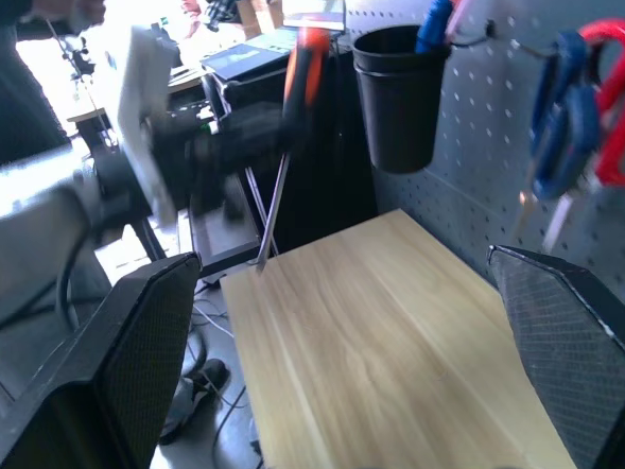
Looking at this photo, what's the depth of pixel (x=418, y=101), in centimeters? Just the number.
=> 35
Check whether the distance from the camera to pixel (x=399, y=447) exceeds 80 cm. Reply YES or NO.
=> NO
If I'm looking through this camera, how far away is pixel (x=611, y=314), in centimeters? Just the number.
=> 7
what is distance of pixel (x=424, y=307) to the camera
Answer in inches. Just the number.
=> 18
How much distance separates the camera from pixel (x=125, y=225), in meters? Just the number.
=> 0.23
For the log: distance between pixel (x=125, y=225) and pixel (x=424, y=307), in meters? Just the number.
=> 0.34
